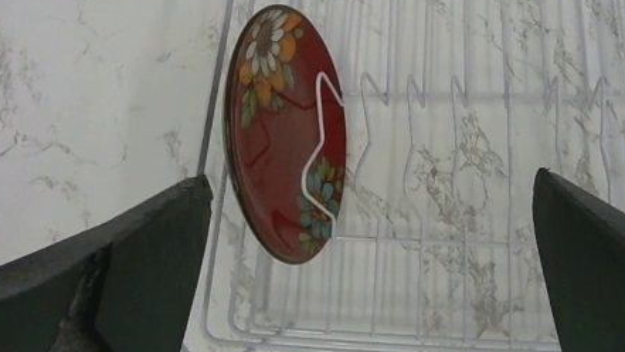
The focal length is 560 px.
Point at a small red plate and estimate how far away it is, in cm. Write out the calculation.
Position in the image: (272, 138)
Edge pixels: (284, 6), (284, 260)
Size in the image = 260 - 6 = 254 px
Real size: about 15.3 cm
Distance = focal length * real size / size in the image = 560 * 15.3 / 254 = 33.7 cm
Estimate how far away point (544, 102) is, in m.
0.436
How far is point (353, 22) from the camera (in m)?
0.472
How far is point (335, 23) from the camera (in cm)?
47.2
